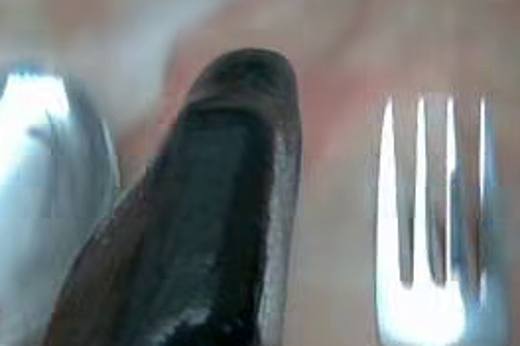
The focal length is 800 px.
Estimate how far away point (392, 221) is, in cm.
15.7
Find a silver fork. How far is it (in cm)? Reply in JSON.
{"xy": [442, 319], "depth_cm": 14.1}
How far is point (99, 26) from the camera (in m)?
0.206
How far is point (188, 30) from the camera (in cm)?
20.4
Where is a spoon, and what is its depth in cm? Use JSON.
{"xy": [16, 183], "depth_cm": 14.6}
